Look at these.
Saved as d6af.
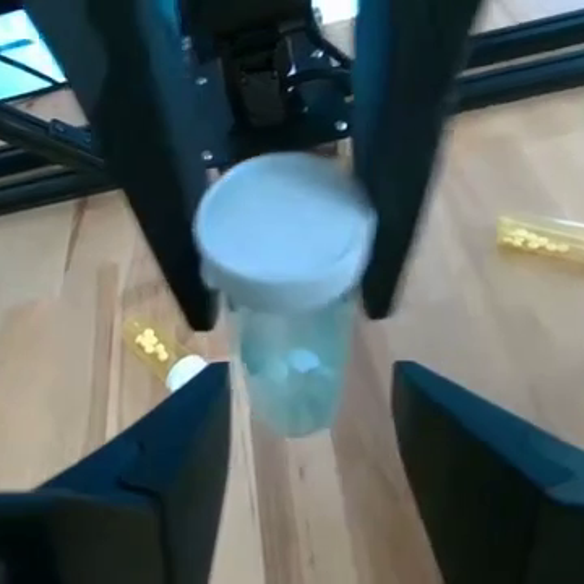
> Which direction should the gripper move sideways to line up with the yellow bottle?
right
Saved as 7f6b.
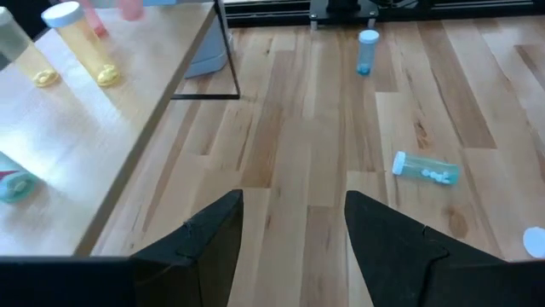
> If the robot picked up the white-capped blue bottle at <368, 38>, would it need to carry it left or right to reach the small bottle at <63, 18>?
left
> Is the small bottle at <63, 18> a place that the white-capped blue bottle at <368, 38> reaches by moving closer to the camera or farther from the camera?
closer
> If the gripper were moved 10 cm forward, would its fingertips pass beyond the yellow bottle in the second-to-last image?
no
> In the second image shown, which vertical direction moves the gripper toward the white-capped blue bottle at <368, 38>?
up
